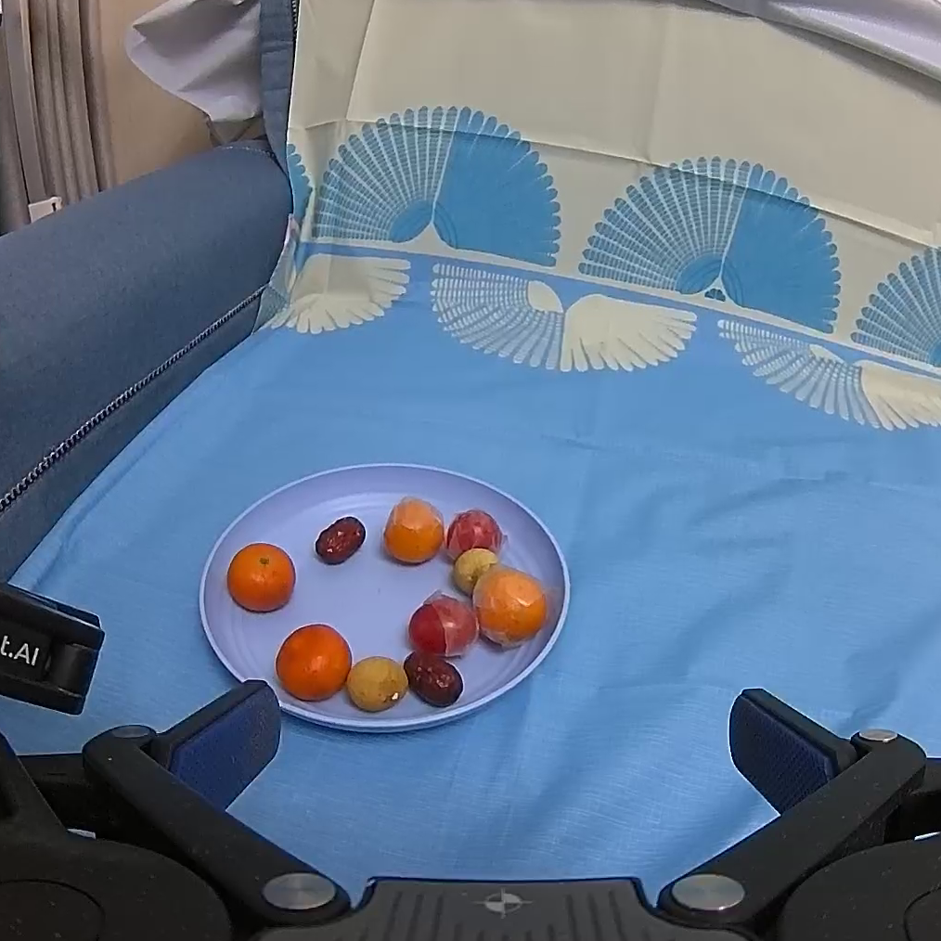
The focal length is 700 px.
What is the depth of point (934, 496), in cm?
47.9
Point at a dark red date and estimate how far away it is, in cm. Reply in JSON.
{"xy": [436, 682], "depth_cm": 31.8}
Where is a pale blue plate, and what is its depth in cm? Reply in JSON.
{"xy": [369, 599], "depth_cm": 37.8}
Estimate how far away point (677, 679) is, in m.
0.346
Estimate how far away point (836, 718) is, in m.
0.322
